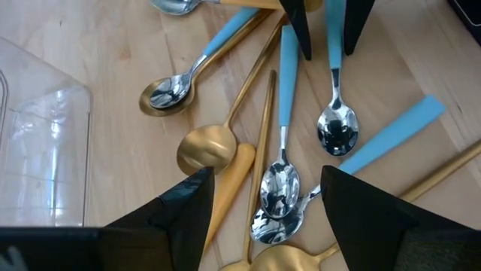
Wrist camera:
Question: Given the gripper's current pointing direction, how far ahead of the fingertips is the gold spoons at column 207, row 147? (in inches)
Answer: 3.4

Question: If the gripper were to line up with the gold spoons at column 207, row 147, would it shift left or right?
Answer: left

